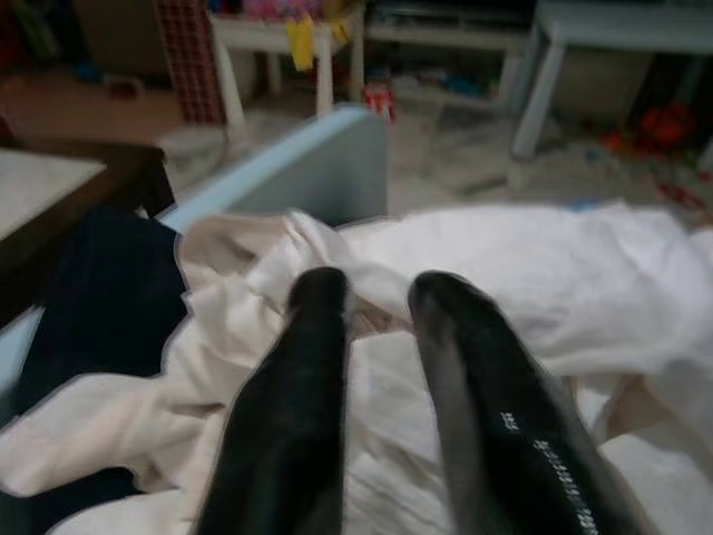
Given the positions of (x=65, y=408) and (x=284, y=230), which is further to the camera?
(x=284, y=230)

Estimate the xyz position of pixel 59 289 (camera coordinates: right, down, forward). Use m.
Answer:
(-0.125, 0.008, 0.185)

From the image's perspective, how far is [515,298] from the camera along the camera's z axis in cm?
14.8

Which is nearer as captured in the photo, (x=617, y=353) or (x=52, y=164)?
(x=617, y=353)

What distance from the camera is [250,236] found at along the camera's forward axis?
211 mm

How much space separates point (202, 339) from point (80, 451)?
5.3 cm

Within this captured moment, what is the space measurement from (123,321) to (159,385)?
1.54 inches

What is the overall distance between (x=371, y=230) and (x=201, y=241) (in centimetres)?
8.0

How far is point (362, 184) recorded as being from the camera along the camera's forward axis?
0.408 metres

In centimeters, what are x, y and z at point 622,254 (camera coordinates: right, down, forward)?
(9.0, -0.5, 16.2)

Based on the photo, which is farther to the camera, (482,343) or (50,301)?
(50,301)

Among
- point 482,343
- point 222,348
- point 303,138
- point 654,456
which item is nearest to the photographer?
point 482,343

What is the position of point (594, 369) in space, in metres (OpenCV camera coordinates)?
(0.068, 0.030, 0.137)

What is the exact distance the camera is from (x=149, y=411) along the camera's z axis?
160 millimetres

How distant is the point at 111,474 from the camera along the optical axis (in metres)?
0.161

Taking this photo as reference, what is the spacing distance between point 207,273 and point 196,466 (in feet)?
0.265

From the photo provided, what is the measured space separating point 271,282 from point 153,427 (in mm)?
65

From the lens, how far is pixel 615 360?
0.135 meters

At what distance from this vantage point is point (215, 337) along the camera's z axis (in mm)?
160

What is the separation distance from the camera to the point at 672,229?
17.3 cm

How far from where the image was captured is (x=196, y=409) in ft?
0.529

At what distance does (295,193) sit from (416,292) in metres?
0.232

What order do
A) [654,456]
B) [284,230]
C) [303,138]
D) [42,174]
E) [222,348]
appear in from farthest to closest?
[42,174], [303,138], [284,230], [222,348], [654,456]
